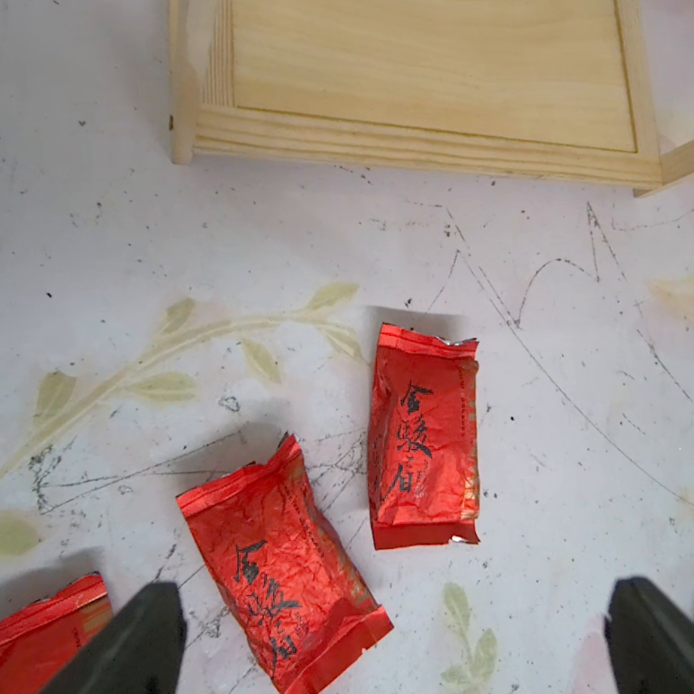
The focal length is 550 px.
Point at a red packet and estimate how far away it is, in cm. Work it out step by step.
Position in the image: (311, 617)
Opposite edges: (235, 472), (340, 673)
Apparent size = sqrt((340 - 235)^2 + (673 - 472)^2) = 227 px
Real size ≈ 9.4 cm
Depth = focal length * real size / apparent size = 550 * 9.4 / 227 = 22.8 cm
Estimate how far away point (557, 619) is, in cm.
30.7
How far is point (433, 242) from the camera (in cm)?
31.1
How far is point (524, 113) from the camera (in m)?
0.324
